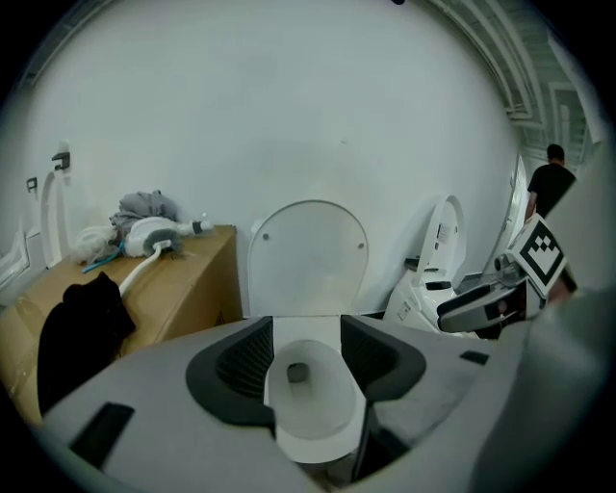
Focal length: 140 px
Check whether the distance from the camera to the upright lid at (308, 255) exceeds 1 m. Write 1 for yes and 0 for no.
0

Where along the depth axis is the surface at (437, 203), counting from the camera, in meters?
Around 0.70 m

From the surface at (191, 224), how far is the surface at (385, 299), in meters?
Around 1.21 m

